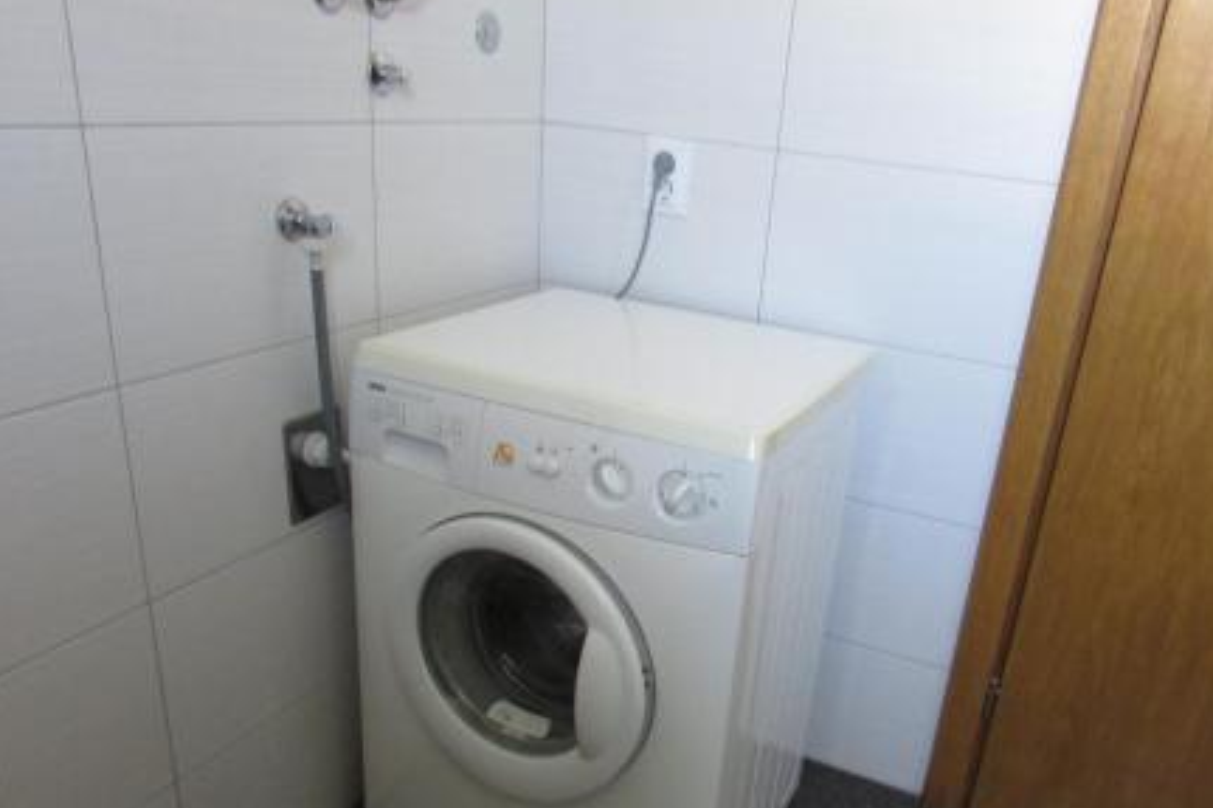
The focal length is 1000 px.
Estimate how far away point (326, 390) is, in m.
1.279
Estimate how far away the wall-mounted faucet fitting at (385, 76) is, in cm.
131.4
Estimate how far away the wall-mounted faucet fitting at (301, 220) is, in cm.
123.2
